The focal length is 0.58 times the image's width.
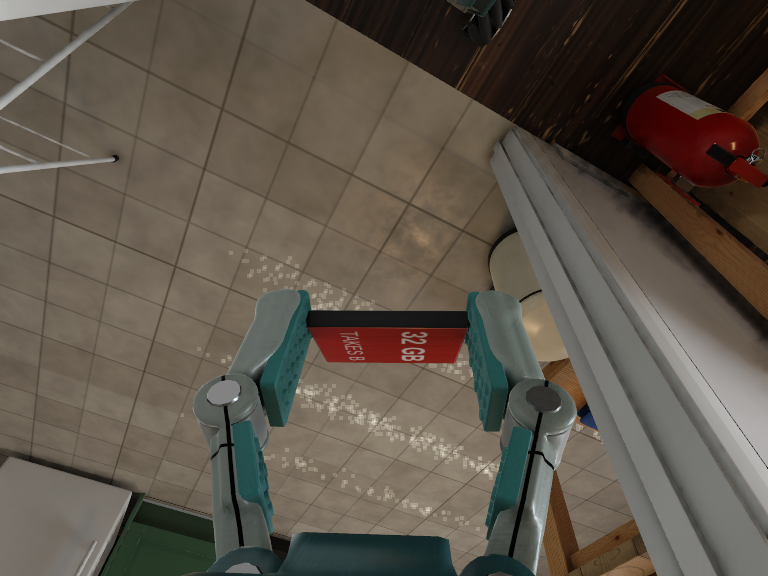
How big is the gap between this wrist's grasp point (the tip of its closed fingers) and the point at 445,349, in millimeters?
25

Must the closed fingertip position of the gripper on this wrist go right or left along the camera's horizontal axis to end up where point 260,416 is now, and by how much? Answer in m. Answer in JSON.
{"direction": "left", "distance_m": 0.027}

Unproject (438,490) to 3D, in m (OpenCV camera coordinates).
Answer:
(0.279, 1.037, 2.343)

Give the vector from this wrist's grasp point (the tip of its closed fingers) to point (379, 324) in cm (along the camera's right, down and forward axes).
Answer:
(-0.2, -0.2, 0.0)

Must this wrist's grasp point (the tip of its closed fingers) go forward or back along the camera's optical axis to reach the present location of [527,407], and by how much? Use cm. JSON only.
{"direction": "back", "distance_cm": 3.1}

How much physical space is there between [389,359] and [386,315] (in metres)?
0.031

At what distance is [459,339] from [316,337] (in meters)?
0.040

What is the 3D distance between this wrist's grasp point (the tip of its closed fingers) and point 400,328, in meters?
0.004

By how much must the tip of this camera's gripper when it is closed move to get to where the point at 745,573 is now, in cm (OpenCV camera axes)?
(29.3, 22.0, 25.3)

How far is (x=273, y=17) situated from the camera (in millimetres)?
1145

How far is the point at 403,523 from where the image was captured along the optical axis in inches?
100.34

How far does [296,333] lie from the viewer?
4.42 inches

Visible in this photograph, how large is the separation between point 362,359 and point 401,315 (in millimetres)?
34

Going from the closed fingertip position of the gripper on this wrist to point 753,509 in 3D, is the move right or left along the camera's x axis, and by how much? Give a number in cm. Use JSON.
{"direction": "right", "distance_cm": 31.4}

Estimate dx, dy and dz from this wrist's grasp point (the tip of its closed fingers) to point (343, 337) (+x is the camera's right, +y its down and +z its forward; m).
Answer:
(-0.012, 0.002, 0.008)

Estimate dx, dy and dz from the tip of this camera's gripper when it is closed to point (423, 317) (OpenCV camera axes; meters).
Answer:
(0.010, -0.004, 0.001)

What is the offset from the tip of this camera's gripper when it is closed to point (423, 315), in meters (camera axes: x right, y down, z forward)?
(0.010, -0.005, 0.001)

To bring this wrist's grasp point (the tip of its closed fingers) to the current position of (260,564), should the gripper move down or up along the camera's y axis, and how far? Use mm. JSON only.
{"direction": "down", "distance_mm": 28}

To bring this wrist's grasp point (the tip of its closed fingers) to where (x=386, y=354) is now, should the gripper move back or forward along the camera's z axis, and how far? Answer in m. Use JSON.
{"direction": "forward", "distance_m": 0.023}

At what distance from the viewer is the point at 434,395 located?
6.326ft
